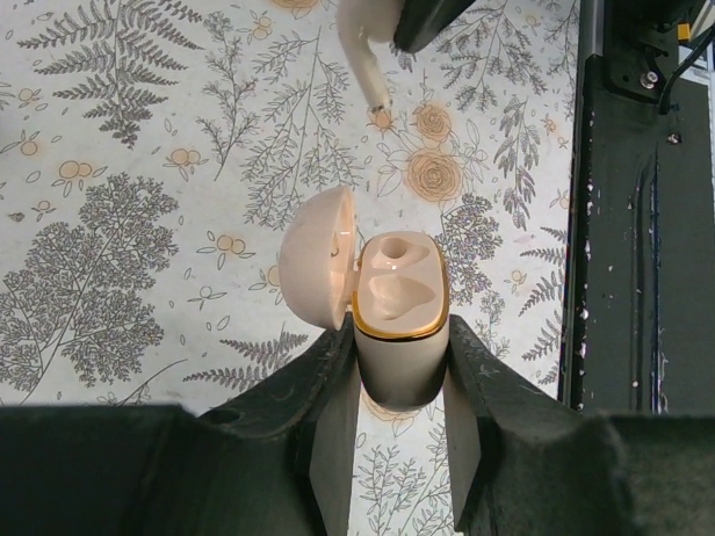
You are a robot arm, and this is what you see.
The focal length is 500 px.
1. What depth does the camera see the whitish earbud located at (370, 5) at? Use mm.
Approximately 121 mm
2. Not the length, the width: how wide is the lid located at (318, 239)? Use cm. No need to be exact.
Approximately 2 cm
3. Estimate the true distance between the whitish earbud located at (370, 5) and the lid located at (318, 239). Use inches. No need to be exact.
Approximately 2 in
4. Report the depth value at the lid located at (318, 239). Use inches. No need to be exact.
Approximately 4 in
